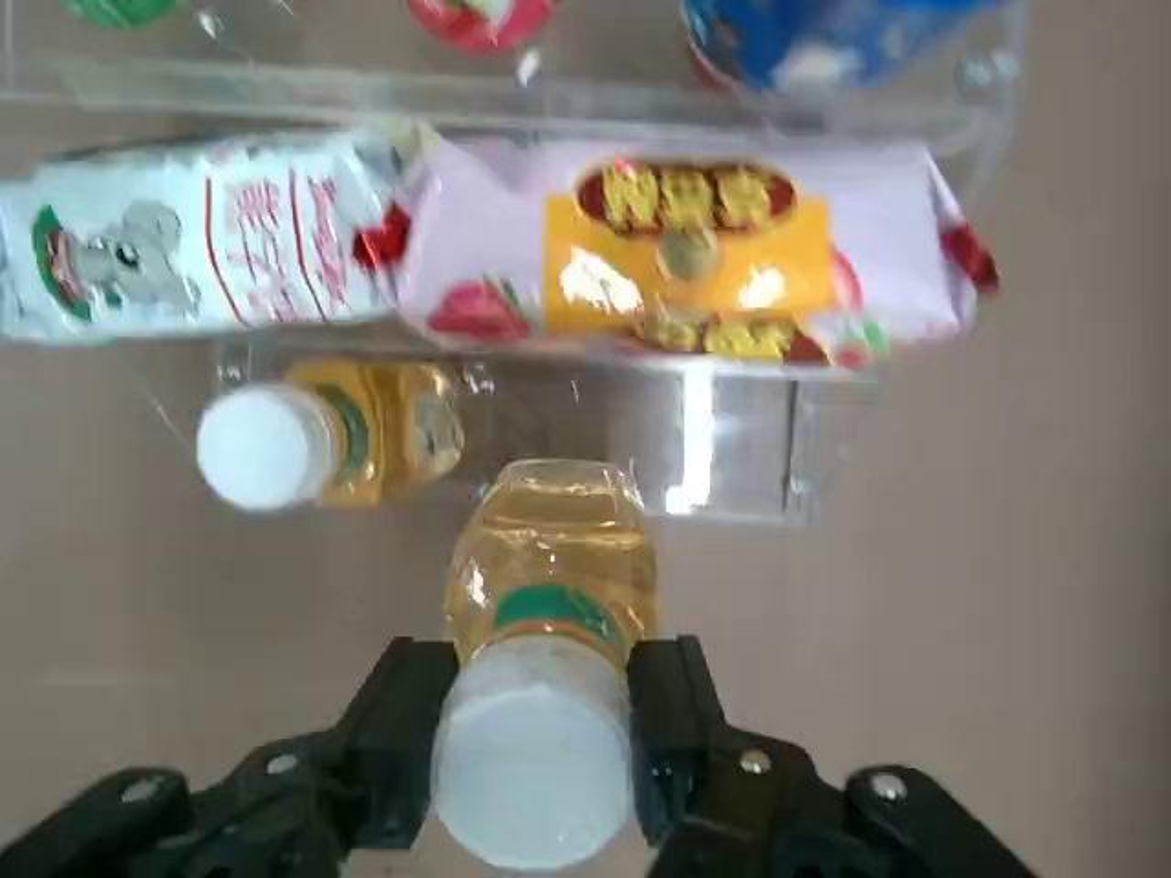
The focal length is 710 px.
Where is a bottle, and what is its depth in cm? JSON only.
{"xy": [352, 430], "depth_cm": 25.6}
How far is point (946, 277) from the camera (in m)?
0.200
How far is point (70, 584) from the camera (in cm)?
40.4
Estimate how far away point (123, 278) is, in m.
0.217
